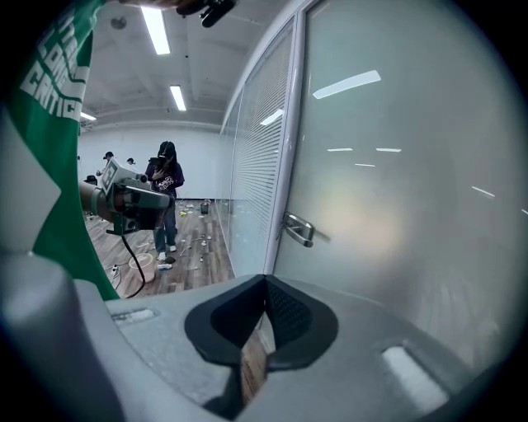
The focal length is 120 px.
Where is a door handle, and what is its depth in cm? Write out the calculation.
Location: (298, 227)
Opposite edges: (293, 238), (304, 220)
Span in pixels = √((304 - 293)² + (238 - 220)²) = 21 px
Actual span ≈ 7.5 cm
Distance = focal length · actual span / span in pixels = 120 · 7.5 / 21 = 42.9 cm
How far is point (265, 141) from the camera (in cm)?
64.3
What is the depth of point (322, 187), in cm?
35.9
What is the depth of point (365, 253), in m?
0.240
